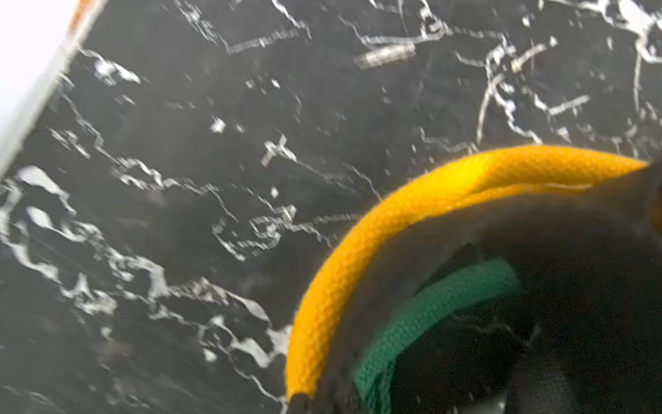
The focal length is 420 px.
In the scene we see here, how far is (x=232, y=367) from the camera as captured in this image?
0.180 meters

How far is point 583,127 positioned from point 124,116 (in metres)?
0.213

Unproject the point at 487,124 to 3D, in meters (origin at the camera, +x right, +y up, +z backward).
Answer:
(0.068, 0.034, -0.183)

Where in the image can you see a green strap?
(414, 320)

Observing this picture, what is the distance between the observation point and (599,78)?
7.12 inches

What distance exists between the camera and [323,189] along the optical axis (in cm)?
18.7

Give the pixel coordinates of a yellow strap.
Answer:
[381,236]

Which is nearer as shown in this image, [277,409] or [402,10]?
[277,409]

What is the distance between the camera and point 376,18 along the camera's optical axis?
0.198m

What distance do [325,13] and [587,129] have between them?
0.127m

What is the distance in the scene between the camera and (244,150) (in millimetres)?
195

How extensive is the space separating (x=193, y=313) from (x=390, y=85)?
130 millimetres

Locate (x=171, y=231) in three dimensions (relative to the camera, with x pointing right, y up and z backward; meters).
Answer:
(-0.074, -0.010, -0.193)

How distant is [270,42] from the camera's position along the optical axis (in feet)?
0.666

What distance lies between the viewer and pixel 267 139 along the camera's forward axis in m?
0.195

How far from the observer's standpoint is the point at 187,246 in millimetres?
191

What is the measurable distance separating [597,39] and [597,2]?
0.017m
